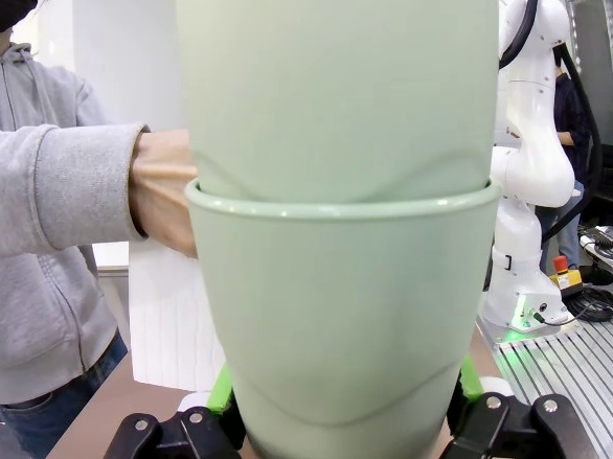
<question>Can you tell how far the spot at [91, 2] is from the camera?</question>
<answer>63.6 inches</answer>
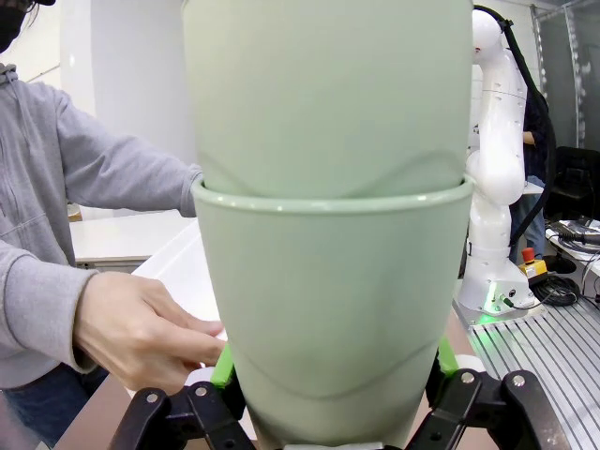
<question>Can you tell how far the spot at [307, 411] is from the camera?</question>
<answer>3.5 inches</answer>
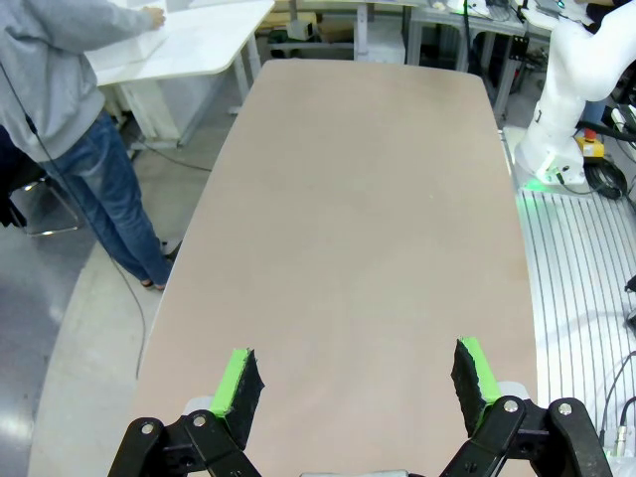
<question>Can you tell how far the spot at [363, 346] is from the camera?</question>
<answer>19.5 inches</answer>
